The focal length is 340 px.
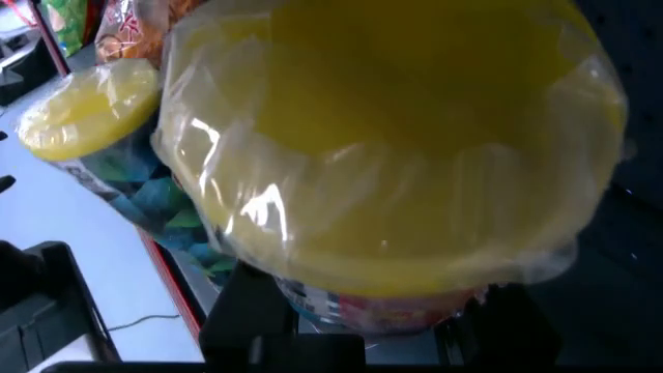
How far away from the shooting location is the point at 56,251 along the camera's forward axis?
1.802ft

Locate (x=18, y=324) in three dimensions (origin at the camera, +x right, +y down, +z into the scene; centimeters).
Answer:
(-44.2, 19.6, 47.6)

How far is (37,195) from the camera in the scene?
1.76m

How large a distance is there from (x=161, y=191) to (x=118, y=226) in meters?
1.64

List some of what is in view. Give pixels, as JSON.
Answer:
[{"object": "yellow plastic lid", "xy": [394, 145]}]

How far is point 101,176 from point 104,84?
45mm

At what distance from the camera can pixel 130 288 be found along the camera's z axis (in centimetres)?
137.8

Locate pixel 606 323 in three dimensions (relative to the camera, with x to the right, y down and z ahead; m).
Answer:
(0.205, 0.102, 0.248)

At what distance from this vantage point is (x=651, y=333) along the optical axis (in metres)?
0.24

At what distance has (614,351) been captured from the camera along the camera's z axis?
239 millimetres

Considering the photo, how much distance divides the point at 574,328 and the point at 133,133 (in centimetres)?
31.9

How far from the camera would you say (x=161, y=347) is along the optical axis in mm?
1245

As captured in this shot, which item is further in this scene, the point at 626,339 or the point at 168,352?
the point at 168,352

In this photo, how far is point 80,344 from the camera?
454 millimetres

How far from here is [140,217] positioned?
0.621 ft

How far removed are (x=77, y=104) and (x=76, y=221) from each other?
184.2 cm

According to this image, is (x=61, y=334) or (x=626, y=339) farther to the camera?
(x=61, y=334)

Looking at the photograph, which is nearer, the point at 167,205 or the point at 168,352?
the point at 167,205
